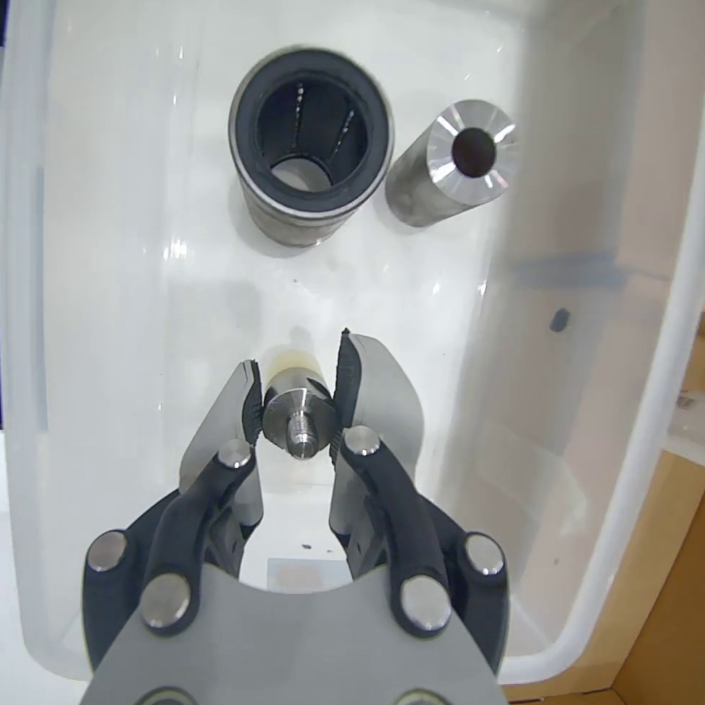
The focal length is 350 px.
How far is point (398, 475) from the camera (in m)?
0.08
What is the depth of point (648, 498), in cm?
22.9
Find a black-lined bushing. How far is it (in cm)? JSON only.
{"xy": [309, 104], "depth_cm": 11.7}
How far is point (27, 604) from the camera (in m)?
0.10
